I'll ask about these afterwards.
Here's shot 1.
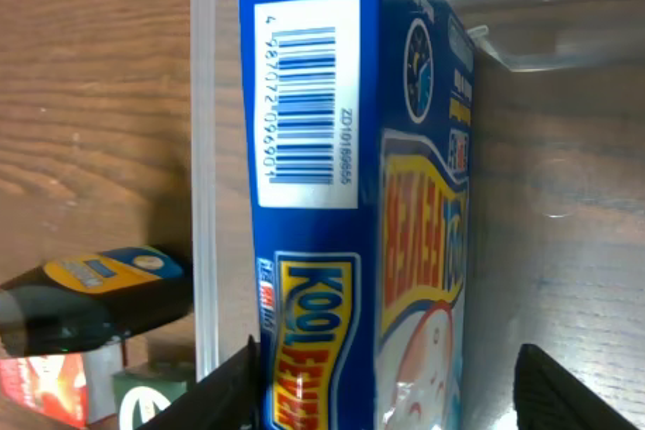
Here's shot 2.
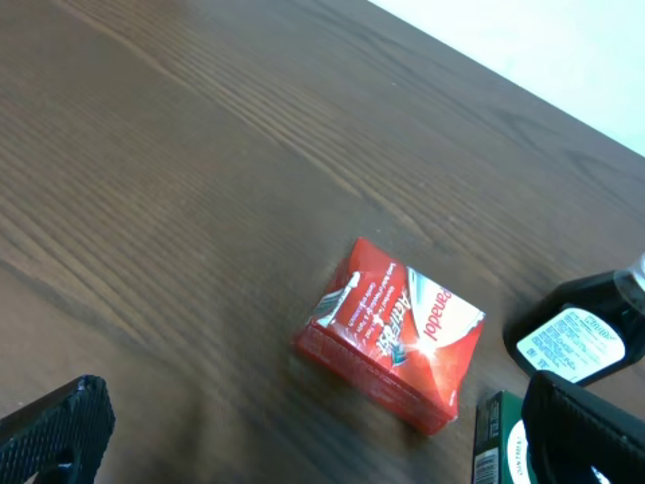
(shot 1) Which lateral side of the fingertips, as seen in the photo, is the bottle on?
Left.
